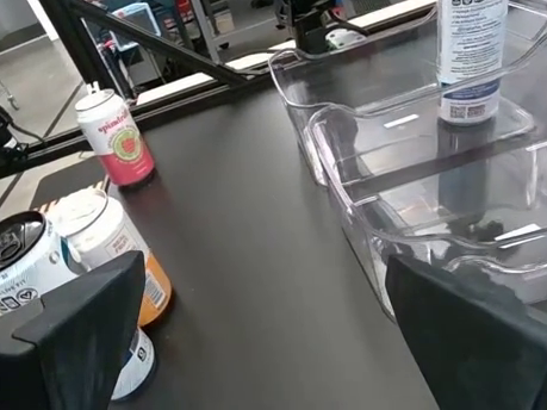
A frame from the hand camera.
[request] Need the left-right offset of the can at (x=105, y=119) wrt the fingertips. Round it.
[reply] left by 17 cm
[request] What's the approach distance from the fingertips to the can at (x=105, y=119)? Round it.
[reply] 41 cm
